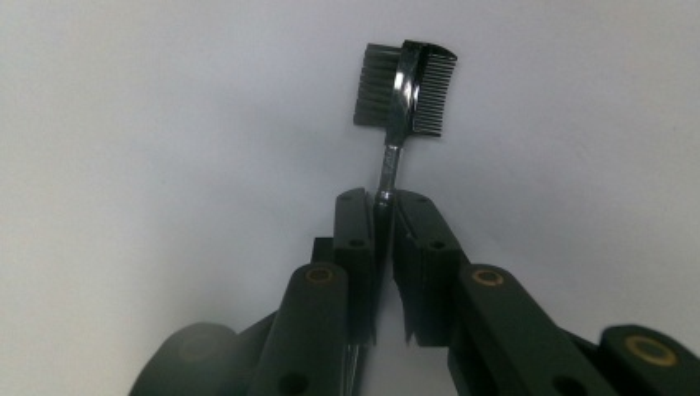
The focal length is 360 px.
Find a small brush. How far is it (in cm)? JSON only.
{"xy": [406, 71], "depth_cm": 8.8}
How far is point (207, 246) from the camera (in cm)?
11.6
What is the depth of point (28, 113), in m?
0.117
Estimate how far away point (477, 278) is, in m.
0.066
